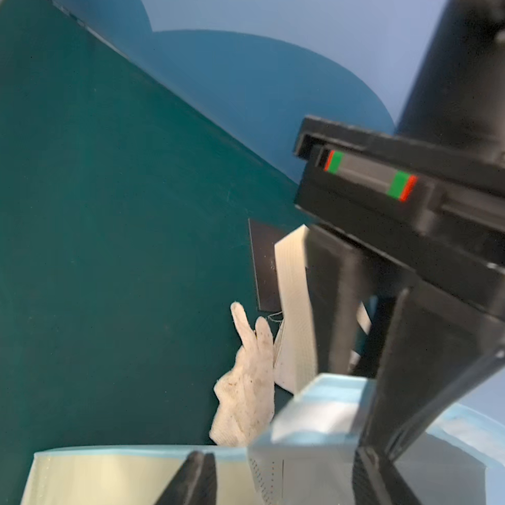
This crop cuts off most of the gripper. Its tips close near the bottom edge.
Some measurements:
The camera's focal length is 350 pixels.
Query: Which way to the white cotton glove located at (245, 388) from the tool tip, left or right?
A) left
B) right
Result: A) left
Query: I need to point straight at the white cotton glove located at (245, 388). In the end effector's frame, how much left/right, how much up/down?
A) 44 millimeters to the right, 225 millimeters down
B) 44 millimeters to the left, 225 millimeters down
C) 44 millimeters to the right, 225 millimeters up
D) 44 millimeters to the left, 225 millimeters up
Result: B) 44 millimeters to the left, 225 millimeters down
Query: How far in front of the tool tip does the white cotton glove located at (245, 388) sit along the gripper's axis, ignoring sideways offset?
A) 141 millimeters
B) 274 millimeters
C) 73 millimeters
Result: B) 274 millimeters
